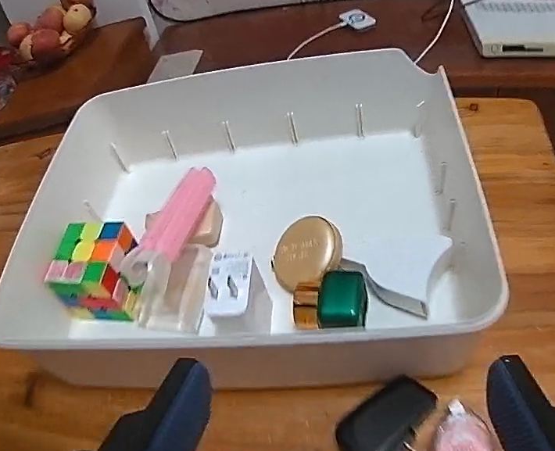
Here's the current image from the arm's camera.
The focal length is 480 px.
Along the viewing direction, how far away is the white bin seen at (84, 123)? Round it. 40 cm
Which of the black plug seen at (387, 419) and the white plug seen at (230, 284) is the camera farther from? the white plug
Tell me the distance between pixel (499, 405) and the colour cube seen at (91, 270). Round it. 28 cm
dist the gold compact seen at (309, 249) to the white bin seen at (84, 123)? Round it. 23 cm
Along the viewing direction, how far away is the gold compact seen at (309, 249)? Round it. 32 cm
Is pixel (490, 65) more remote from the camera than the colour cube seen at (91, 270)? yes
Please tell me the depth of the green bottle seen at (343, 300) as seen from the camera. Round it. 28 cm
